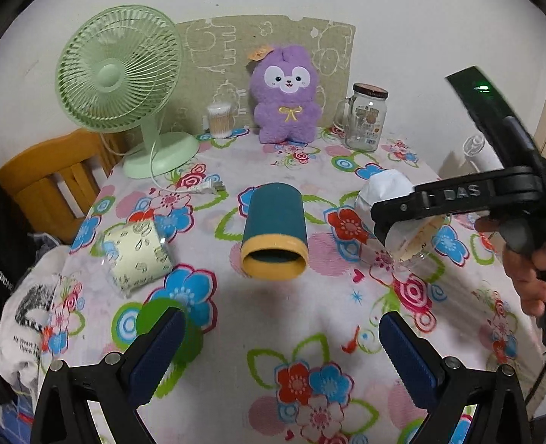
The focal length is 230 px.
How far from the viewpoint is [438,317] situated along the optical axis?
7.89 inches

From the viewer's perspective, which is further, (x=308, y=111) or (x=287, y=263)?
(x=308, y=111)

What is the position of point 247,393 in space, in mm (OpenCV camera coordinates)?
(-24, 146, 161)

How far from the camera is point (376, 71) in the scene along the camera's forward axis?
0.463 metres

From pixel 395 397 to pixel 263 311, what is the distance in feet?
0.520

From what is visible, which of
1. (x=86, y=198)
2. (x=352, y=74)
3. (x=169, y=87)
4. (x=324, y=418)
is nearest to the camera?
(x=324, y=418)

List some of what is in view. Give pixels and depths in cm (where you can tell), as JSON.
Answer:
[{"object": "small green cup", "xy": [190, 341], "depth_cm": 17.2}, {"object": "glass jar", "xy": [366, 117]}, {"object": "green fan", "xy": [124, 92], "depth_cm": 25.0}, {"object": "purple plush", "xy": [284, 96], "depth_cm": 40.9}, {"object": "cotton-swab tub", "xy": [220, 121], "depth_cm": 47.4}, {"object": "wooden chair", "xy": [48, 191]}]

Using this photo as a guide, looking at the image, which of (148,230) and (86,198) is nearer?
(148,230)

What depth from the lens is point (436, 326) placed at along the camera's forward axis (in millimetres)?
194

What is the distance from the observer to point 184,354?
0.558 feet

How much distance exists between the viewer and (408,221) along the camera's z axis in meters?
0.165

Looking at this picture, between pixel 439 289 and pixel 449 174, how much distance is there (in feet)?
2.471

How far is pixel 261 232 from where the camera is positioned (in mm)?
219

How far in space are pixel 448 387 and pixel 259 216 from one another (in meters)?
0.216

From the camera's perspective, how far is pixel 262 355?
0.611 ft

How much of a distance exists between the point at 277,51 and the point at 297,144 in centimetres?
21.7

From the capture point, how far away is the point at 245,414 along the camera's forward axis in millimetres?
146

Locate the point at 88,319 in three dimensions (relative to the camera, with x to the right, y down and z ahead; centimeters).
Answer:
(-22.5, 10.9, 19.7)
